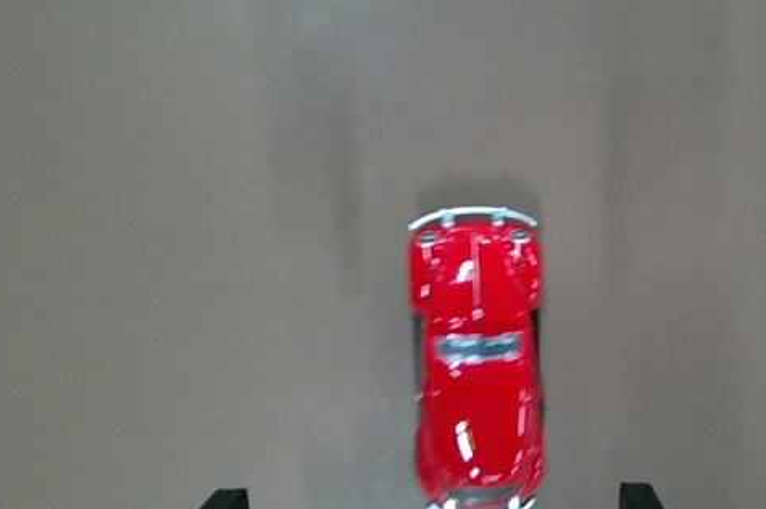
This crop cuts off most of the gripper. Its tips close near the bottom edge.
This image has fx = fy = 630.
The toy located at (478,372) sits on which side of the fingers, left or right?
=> right
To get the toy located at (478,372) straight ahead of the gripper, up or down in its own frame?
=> up
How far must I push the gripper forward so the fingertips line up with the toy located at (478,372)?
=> ~0.039 m
